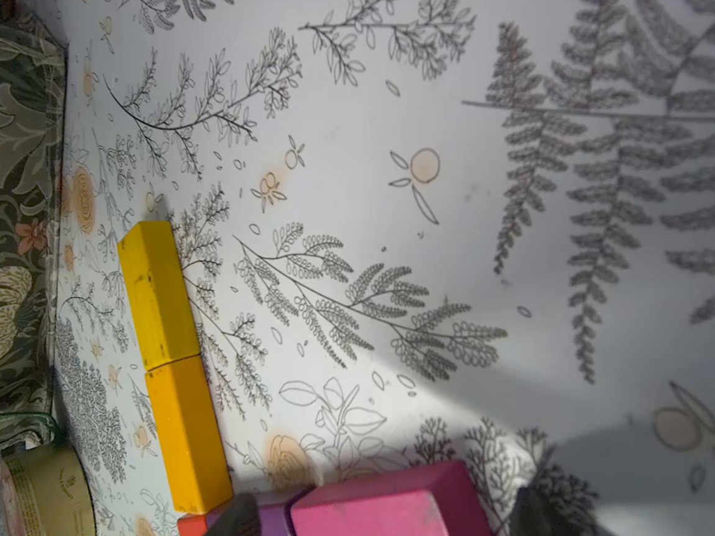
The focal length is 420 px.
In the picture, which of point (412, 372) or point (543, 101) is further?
point (412, 372)

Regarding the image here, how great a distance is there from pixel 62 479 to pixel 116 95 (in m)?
0.28

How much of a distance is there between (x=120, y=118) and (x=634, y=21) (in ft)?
0.78

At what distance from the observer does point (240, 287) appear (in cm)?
16.7

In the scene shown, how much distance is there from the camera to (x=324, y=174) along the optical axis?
0.13 meters

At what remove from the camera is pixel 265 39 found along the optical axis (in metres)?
0.14

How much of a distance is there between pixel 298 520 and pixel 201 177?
0.13 m

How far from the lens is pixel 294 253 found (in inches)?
5.66

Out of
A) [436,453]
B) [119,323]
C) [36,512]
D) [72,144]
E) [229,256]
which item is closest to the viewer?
[436,453]

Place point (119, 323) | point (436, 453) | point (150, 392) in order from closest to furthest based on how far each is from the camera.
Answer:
point (436, 453) → point (150, 392) → point (119, 323)

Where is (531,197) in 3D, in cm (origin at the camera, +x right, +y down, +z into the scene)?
(3.8, -1.4, 8.9)

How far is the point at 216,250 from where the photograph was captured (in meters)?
0.18

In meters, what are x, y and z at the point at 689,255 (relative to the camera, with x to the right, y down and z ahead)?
(0.059, -0.002, 0.071)

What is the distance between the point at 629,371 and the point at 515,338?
0.076ft

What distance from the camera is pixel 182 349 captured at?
0.607 ft

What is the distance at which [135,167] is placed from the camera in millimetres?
222

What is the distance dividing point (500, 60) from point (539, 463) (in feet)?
0.28

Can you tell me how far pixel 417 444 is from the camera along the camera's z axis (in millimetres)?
116

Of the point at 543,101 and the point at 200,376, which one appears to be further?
the point at 200,376

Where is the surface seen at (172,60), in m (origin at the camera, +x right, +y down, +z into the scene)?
(-0.079, -0.083, 0.186)

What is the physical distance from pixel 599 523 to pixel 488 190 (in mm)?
72

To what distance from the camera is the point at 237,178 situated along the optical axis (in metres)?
0.16

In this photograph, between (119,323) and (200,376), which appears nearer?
(200,376)
